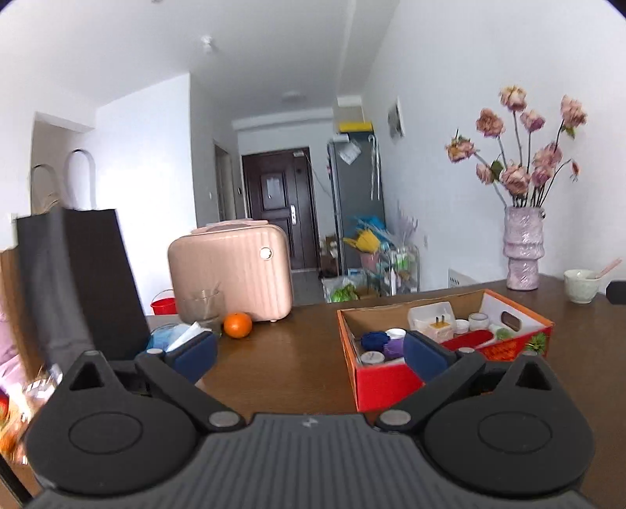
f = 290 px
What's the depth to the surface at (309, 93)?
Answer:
356.2 centimetres
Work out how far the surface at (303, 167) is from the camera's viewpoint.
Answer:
477.4 centimetres
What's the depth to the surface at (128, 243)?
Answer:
271.1 centimetres
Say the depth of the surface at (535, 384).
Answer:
6.9 centimetres
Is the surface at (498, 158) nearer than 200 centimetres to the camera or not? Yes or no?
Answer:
Yes
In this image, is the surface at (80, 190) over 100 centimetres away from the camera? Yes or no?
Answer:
Yes
